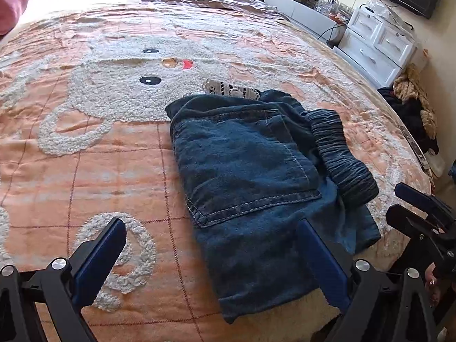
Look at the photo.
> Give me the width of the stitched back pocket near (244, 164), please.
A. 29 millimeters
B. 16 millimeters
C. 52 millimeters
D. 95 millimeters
D.
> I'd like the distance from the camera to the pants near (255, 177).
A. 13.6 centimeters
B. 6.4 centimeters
A.
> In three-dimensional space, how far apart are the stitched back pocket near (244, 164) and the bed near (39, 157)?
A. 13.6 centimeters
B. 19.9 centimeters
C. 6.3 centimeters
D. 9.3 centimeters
B.
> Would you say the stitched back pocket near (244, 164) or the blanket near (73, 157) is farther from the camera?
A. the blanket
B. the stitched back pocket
A.
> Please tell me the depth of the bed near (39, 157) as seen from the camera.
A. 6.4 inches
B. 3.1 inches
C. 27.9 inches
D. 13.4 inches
A.
